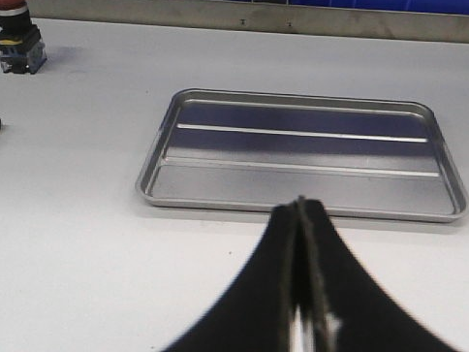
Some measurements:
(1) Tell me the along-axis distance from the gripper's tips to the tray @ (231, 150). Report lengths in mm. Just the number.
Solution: 251
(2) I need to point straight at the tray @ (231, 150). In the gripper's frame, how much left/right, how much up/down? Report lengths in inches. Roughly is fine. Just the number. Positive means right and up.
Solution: (-2, -4)
